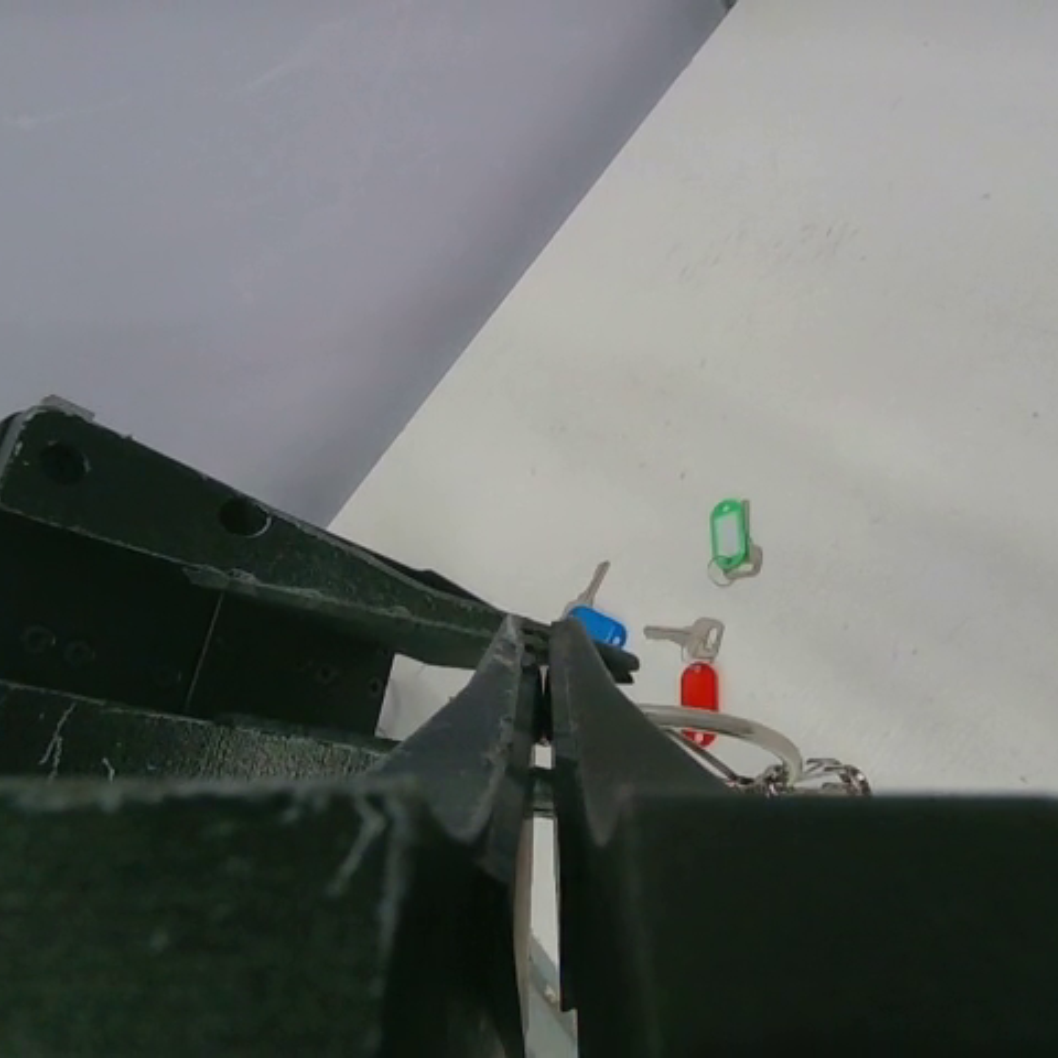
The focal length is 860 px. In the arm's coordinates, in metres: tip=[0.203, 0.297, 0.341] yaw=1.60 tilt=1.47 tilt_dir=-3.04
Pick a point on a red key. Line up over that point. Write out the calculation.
Red key: at (699, 677)
Where the gripper would land: (952, 901)
Offset right in the image ≈ -0.107 m
Offset up in the image ≈ 0.130 m
Image right, in the arm's axes = (cos(yaw), sin(yaw)) = (cos(1.60), sin(1.60)) = (-0.029, 1.000)
Image up, in the arm's axes = (-sin(yaw), cos(yaw)) = (-1.000, -0.029)
Move = offset right × image right + offset up × image up = -0.107 × (-0.029, 1.000) + 0.130 × (-1.000, -0.029) = (-0.127, -0.111) m
Goal = tip + move = (0.203, 0.297) + (-0.127, -0.111) = (0.076, 0.186) m
Length of the move = √((-0.127)² + (-0.111)²) = 0.169 m
Lined up already (within 0.02 m)? 0.169 ≥ 0.02, so no
